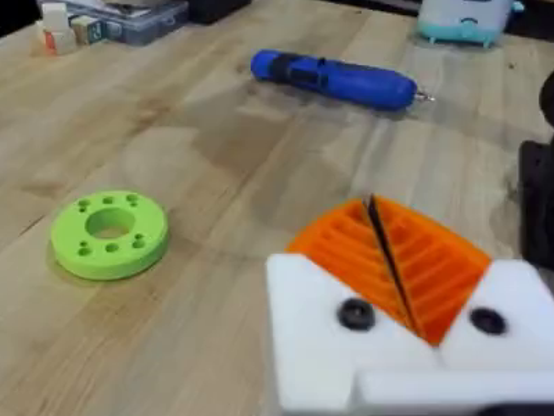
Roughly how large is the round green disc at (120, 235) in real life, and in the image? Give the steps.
Physical span ≈ 8.5 cm
Endpoints: (51, 235), (166, 235)
Apparent span = 166 - 51 = 115 px
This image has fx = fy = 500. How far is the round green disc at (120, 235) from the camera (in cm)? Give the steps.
Distance = focal length × physical span / apparent span = 500 × 8.5 / 115 = 37.0 cm
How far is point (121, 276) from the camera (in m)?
0.368
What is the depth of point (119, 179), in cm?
46.9
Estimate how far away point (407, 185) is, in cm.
49.0
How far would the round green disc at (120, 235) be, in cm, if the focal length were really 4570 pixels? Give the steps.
Distance = focal length × physical span / apparent span = 4570 × 8.5 / 115 = 337.8 cm
